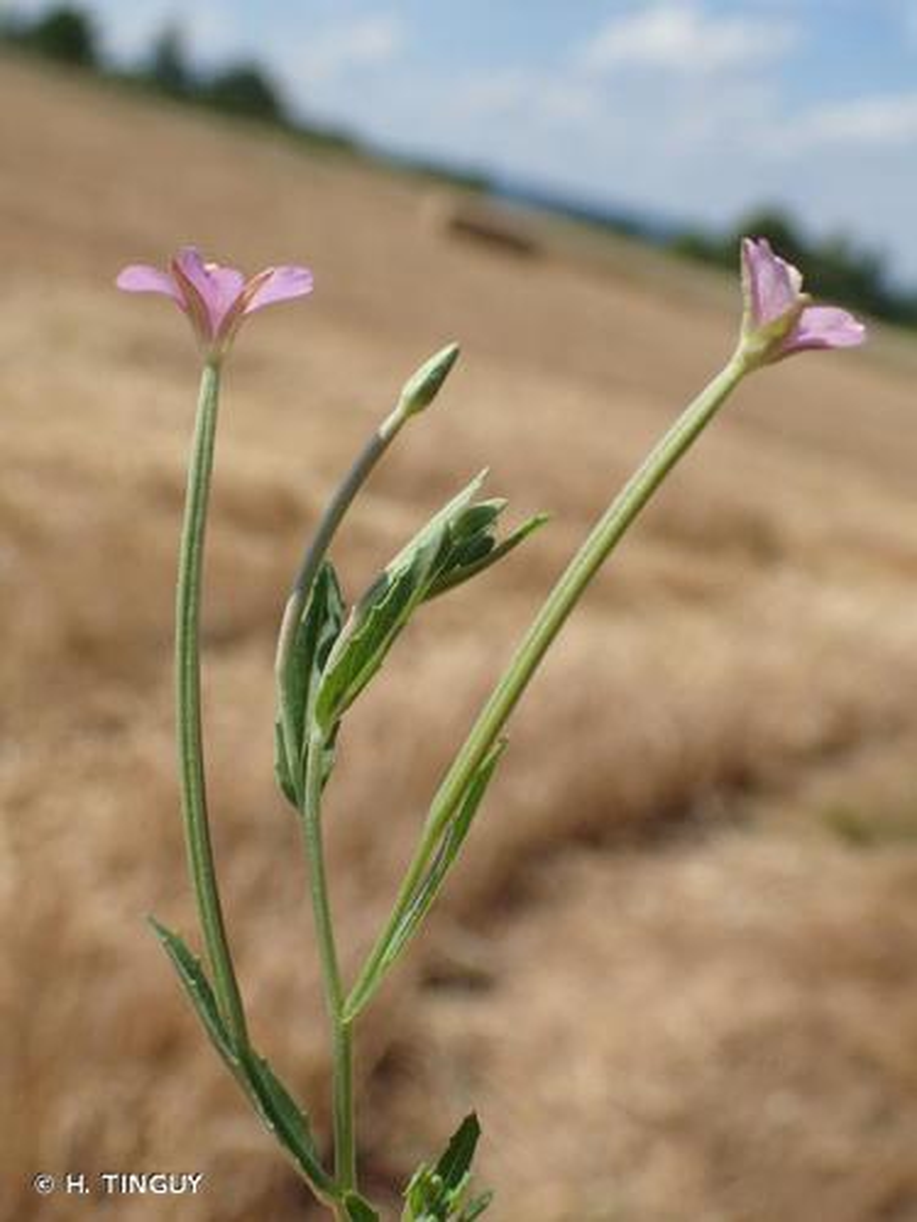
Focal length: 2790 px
At its longest, the flower stalk at (191, 709) measures roughly 3.5 cm.
The object referred to as the pink flower at (216, 292) is roughly 1.1 cm long.
